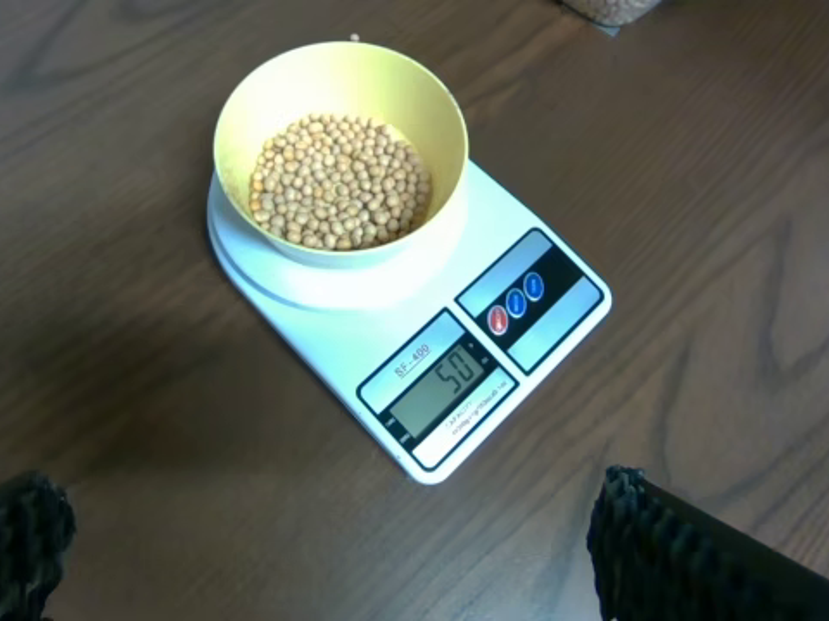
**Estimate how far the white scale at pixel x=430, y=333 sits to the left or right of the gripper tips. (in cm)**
right by 5.1 cm

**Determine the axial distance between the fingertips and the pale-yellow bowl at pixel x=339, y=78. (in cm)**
25.0 cm

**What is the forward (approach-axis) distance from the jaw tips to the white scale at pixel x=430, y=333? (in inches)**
7.4 in

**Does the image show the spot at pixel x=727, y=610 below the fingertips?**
yes

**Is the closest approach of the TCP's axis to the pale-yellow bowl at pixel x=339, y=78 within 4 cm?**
no

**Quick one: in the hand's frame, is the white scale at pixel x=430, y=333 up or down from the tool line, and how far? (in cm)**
down by 6.7 cm

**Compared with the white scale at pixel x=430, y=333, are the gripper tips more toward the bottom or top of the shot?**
bottom

